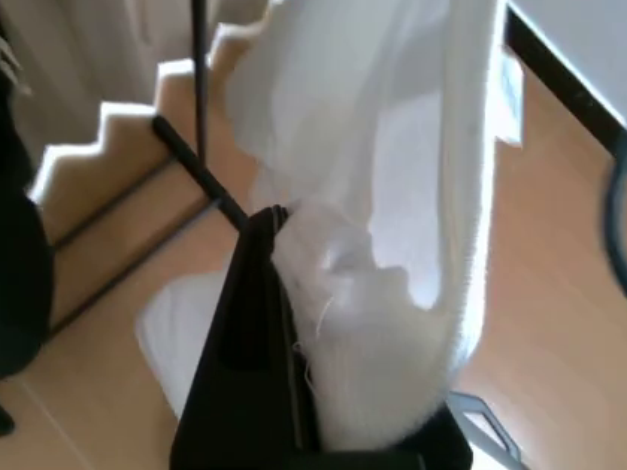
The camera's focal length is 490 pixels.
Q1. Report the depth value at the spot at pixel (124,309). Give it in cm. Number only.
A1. 117.0

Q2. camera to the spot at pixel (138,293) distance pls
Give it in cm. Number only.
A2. 118.6

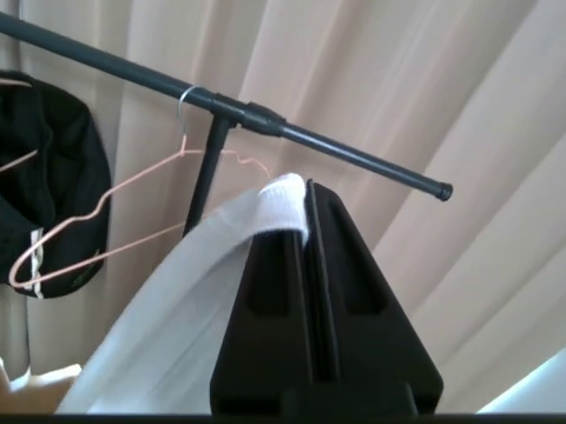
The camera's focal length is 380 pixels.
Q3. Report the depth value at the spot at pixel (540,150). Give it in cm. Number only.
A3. 67.6

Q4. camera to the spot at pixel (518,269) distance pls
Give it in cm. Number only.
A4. 83.9

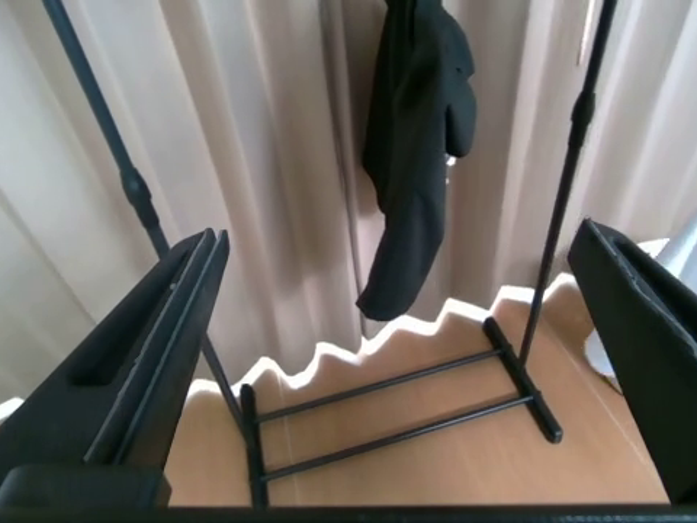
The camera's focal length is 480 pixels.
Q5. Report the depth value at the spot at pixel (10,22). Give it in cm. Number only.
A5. 74.9

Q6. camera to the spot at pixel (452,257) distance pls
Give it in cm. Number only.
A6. 136.0

